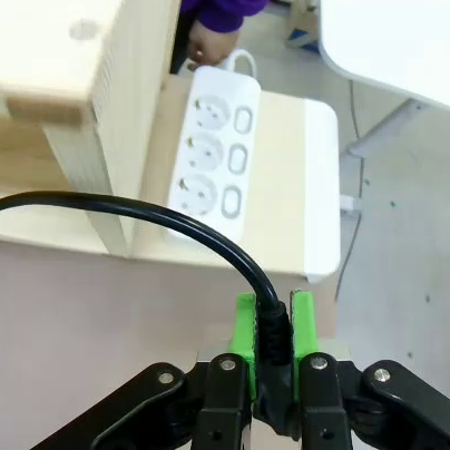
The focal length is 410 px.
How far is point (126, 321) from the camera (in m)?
0.39
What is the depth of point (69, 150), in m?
0.12
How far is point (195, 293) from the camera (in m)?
0.41
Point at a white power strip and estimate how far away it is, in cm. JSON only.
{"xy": [215, 149], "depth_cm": 37.5}
